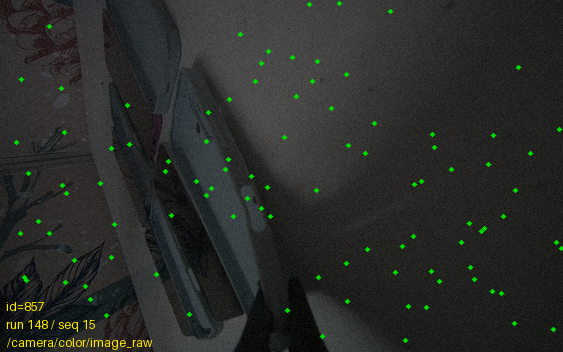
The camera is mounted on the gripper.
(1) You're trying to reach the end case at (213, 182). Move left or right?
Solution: left
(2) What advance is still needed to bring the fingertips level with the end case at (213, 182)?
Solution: 5.5 cm
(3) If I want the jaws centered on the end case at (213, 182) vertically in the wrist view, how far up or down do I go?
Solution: up 2.2 cm
